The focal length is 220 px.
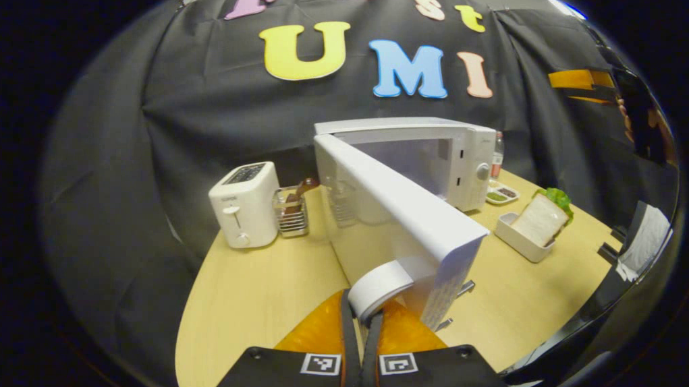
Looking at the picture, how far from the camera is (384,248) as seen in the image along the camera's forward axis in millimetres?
148

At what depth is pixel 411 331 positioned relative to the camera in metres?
0.083

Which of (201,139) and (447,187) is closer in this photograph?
(447,187)

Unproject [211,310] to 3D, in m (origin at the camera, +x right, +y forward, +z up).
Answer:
(-0.264, 0.300, -0.250)

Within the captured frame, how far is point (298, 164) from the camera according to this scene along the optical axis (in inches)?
30.54

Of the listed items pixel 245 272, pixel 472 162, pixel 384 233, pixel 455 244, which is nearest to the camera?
pixel 455 244

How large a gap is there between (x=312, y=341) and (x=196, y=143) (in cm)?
82.2

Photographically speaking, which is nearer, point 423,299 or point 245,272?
point 423,299

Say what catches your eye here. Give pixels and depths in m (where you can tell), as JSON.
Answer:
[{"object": "wooden table", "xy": [250, 299], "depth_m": 0.341}, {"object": "white toaster", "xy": [243, 204], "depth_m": 0.439}, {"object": "white tray", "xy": [524, 243], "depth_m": 0.352}, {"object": "white microwave", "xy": [459, 154], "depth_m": 0.486}, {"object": "wire utensil rack", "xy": [292, 211]}]

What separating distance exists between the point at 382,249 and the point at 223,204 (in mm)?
408

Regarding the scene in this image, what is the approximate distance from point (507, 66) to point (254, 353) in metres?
1.497

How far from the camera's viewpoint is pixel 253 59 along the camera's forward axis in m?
0.591

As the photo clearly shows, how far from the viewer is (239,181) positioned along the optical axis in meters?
0.469

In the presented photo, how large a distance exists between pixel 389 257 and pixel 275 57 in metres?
0.828

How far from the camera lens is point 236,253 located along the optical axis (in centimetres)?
47.8

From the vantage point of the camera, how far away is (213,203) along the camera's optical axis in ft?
1.400

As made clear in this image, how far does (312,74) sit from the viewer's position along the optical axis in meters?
0.672

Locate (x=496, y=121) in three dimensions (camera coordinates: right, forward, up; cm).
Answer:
(80.3, 88.9, 45.8)
